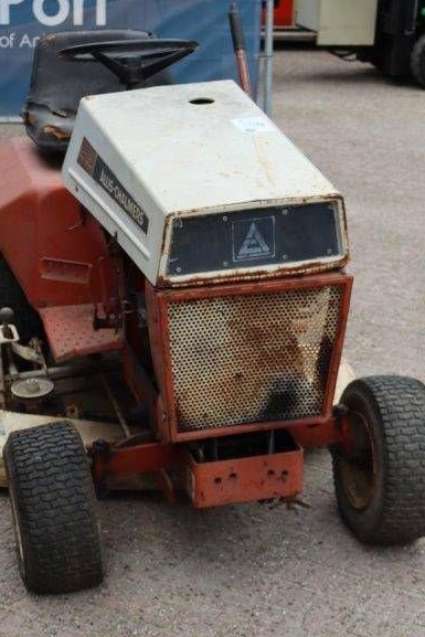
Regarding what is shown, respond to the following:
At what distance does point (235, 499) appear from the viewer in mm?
3795

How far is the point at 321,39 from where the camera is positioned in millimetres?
11136

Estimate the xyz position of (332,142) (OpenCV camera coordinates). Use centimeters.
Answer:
(88, -128, 952)

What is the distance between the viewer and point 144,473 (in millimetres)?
4155

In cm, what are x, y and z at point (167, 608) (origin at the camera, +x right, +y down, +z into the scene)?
(-13, 84, 375)

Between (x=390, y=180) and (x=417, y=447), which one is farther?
(x=390, y=180)

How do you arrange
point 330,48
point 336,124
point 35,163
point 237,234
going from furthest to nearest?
point 330,48 > point 336,124 > point 35,163 > point 237,234

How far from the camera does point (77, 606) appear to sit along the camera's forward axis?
3731 millimetres

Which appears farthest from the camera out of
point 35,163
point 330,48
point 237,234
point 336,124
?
point 330,48

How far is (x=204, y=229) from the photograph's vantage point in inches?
139

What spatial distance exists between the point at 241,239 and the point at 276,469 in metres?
0.71

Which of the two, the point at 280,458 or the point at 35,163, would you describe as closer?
the point at 280,458

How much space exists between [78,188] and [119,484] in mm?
988

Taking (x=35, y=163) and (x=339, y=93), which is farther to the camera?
(x=339, y=93)

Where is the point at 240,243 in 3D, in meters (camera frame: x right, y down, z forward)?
(0.08, -0.21, 3.57)

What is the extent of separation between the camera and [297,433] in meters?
4.06

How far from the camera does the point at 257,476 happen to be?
3798 millimetres

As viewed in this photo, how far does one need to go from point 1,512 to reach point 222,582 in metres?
0.83

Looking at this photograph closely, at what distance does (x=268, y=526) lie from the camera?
4.21 meters

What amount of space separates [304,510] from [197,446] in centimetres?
57

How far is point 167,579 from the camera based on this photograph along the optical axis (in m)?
3.90

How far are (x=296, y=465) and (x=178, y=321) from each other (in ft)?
1.94

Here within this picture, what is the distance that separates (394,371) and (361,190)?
2999 mm
